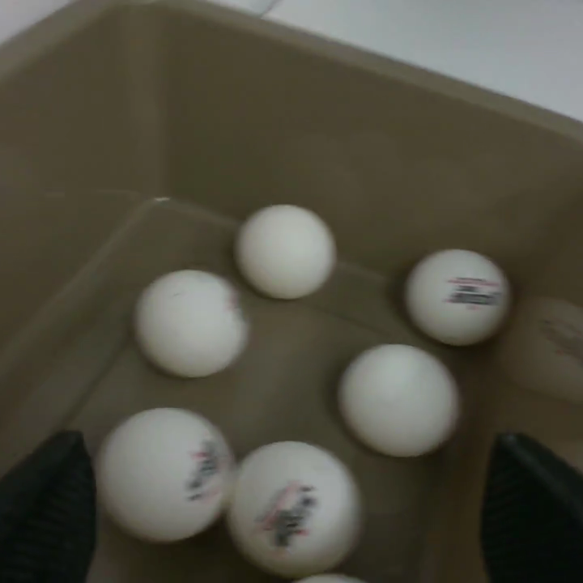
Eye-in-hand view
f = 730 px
What's bigger in reality, the printed logo near (281, 521) or the plain ball near (191, 321)?
The plain ball.
Find the plain ball near (191, 321) in the image. Is the printed logo near (281, 521) to the right or left of it?
Right.
Which vertical direction in the frame gets the printed logo near (281, 521) over to the plain ball near (191, 321)?
Up.
